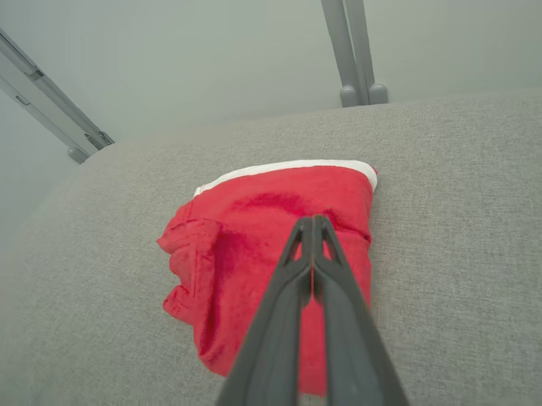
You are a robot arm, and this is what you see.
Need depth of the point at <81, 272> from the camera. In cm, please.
34.4 cm
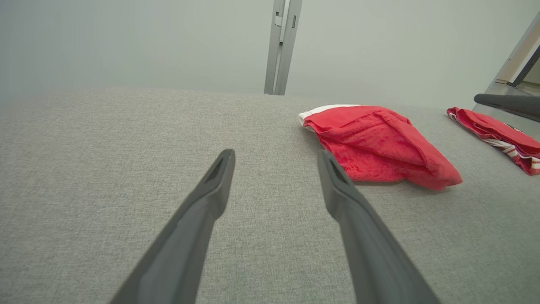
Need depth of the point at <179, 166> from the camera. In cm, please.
23.2 cm
